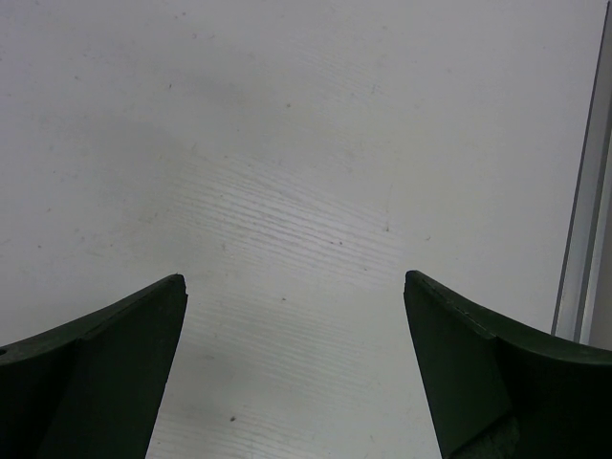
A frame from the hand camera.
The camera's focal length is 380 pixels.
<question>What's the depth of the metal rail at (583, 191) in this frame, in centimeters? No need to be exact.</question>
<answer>about 37 cm</answer>
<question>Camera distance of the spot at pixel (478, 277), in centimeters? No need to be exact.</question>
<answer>about 32 cm</answer>
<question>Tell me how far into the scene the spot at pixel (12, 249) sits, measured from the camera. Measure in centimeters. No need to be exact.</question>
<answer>about 23 cm</answer>
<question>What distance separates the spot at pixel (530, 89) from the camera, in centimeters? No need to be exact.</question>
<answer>about 36 cm</answer>
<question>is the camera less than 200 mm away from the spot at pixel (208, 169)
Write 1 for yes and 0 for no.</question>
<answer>0</answer>
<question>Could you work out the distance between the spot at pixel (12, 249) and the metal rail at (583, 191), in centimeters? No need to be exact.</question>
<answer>about 48 cm</answer>
